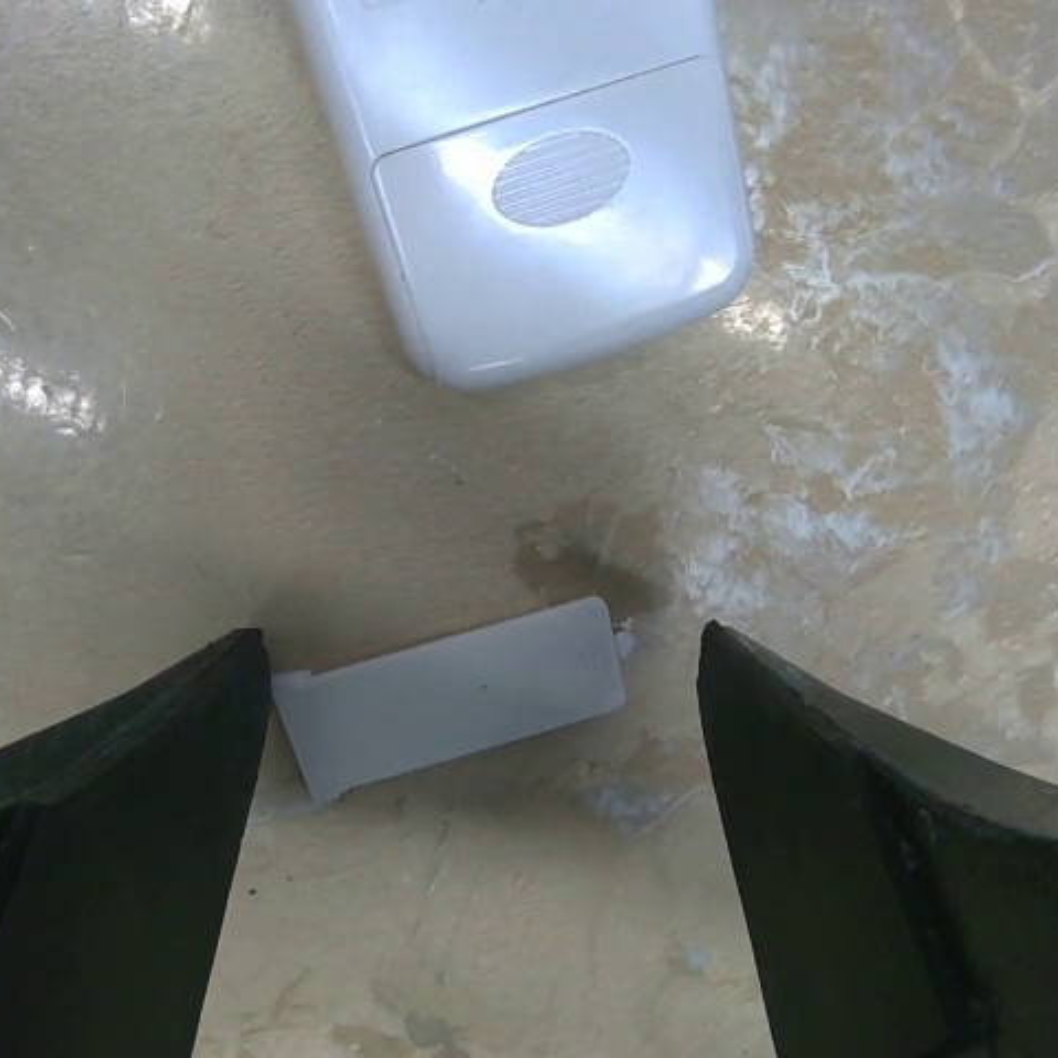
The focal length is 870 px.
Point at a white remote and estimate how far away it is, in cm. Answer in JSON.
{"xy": [541, 155], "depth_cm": 11.5}
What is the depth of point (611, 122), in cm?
11.5
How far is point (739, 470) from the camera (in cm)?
15.5
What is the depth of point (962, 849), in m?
0.066
